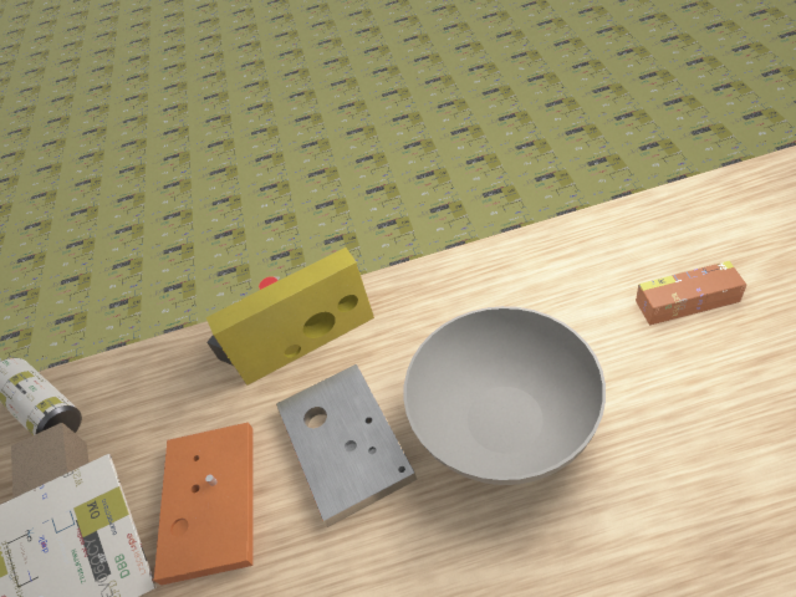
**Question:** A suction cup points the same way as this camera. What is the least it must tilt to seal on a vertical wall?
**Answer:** about 50°

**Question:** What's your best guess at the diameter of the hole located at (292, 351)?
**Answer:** about 0.8 in

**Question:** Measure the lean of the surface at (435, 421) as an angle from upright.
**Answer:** about 43°

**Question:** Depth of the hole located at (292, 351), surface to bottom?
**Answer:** about 0.2 in

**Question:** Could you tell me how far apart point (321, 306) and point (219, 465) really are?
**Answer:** about 8.1 in

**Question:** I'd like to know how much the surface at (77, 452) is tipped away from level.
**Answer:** about 90°

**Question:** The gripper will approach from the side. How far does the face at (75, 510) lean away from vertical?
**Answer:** about 67°

